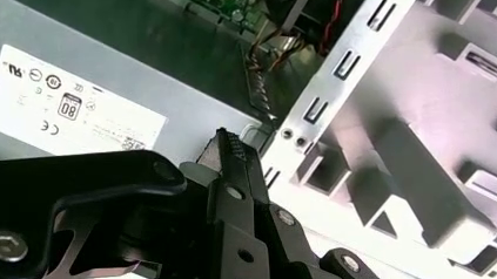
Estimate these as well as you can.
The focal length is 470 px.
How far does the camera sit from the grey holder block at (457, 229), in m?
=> 0.255 m
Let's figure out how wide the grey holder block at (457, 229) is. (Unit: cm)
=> 3.0 cm
